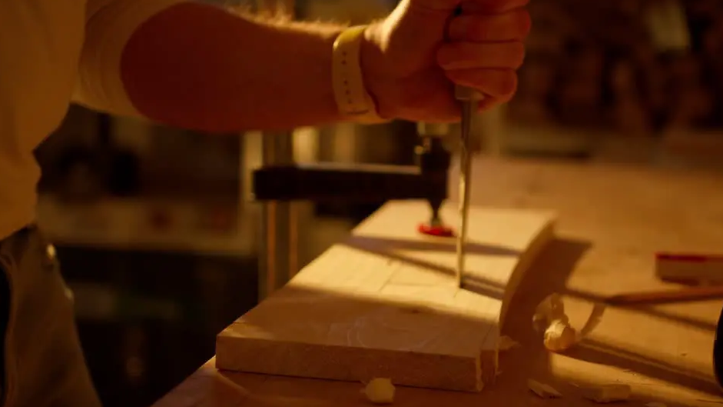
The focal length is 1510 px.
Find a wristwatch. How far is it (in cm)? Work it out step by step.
Pixel: (352, 78)
Endpoints: (343, 31), (359, 122)
Apparent size = sqrt((359 - 343)^2 + (122 - 31)^2) = 92 px
Actual size: about 7.4 cm
Distance from the camera = focal length * actual size / apparent size = 1510 * 7.4 / 92 = 121.5 cm
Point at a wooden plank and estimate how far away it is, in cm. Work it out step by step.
Pixel: (393, 301)
Endpoints: (216, 361), (552, 234)
Apparent size = sqrt((552 - 216)^2 + (361 - 234)^2) = 359 px
Actual size: about 25.2 cm
Distance from the camera = focal length * actual size / apparent size = 1510 * 25.2 / 359 = 106.0 cm
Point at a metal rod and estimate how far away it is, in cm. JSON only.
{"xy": [277, 145], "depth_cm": 133.0}
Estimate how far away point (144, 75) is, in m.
1.246
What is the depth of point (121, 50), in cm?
124.9
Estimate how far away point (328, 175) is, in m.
1.316
